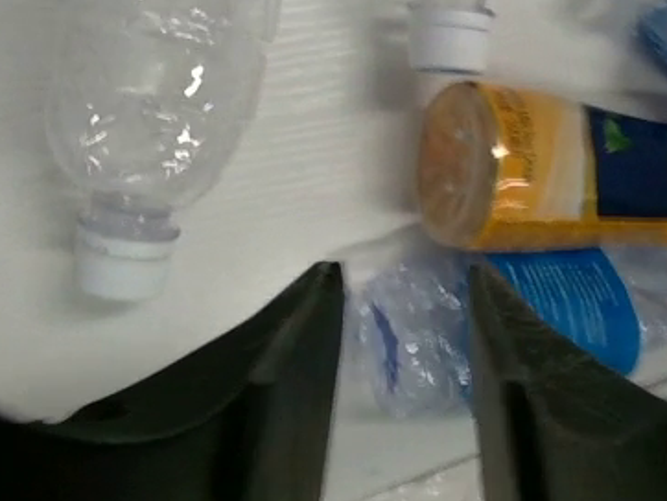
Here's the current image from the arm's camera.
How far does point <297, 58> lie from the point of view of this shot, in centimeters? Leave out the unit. 28.1
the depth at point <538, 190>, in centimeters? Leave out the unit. 25.4
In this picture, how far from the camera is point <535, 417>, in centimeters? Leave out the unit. 7.2
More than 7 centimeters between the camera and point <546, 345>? yes
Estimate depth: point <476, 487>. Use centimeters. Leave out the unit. 34.6
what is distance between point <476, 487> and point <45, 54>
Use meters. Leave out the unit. 0.261
